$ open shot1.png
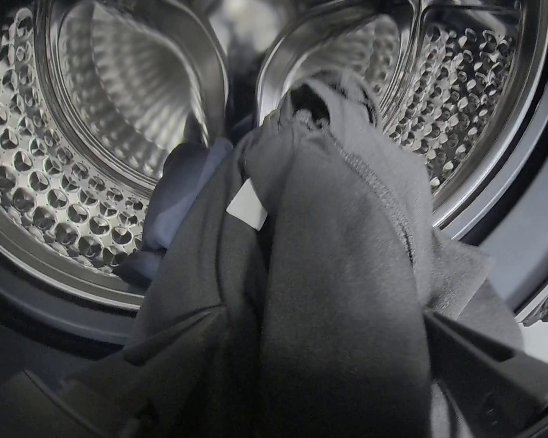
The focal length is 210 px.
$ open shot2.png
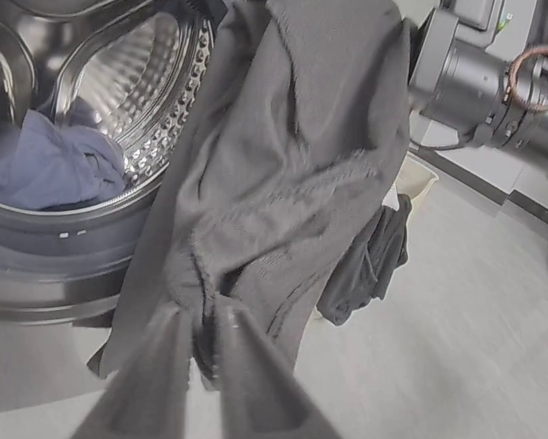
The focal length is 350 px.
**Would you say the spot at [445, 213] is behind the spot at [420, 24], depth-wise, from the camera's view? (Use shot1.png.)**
no

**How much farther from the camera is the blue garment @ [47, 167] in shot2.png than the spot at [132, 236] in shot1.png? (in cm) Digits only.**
12.1

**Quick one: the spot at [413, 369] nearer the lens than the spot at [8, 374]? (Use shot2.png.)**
no

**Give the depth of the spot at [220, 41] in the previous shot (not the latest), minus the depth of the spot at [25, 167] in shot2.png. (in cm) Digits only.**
-15.4

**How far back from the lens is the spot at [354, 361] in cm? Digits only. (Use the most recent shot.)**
77.6

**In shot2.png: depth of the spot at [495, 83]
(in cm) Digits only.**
18.8

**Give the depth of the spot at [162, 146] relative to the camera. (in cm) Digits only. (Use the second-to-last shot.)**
26.1

